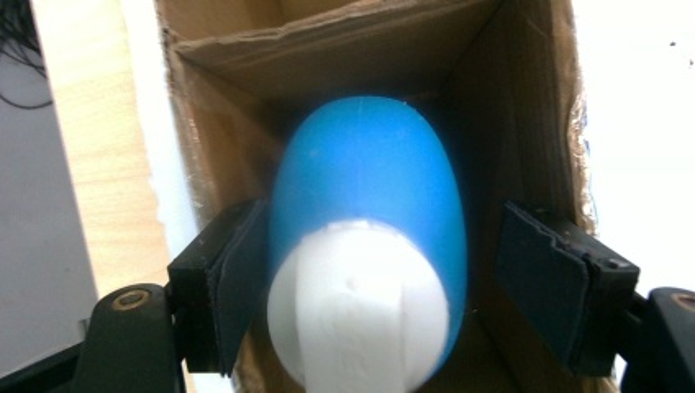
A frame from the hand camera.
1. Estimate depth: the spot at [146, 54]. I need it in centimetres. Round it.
27 cm
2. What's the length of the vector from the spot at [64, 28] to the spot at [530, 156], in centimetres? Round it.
37 cm
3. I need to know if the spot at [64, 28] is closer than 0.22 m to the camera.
No
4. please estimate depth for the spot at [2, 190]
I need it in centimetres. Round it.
105 cm
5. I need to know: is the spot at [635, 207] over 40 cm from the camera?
No
